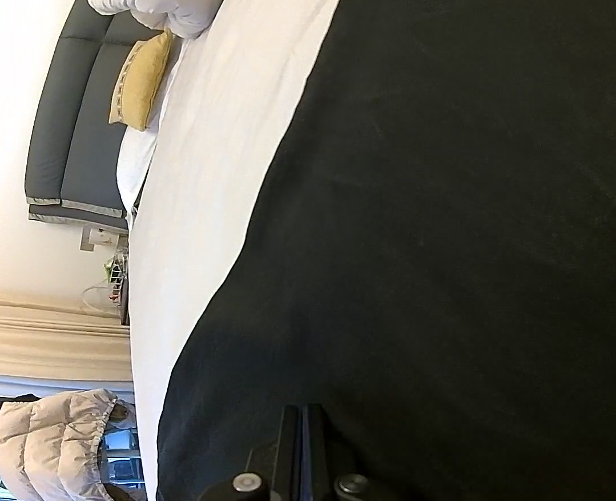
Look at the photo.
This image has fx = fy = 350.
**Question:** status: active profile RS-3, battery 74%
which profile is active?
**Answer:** RS-3

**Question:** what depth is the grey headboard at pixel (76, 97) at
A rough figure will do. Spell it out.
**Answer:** one hundred thirty-eight centimetres

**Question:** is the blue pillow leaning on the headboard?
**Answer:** the pillow leaning on the headboard is actually yellow, not blue.

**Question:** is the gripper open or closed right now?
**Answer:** it looks closed

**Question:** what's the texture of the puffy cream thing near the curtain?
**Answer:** it's quilted, with puffy sections split by stitched lines.

